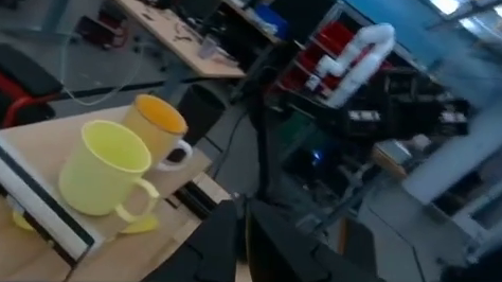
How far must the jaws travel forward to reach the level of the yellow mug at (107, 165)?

0.247 metres

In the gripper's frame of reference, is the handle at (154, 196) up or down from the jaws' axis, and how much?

Down: 0.119 metres

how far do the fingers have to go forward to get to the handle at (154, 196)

0.259 metres

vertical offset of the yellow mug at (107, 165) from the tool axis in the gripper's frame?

Down: 0.077 metres

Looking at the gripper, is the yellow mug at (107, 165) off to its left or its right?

Left

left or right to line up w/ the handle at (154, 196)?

Left

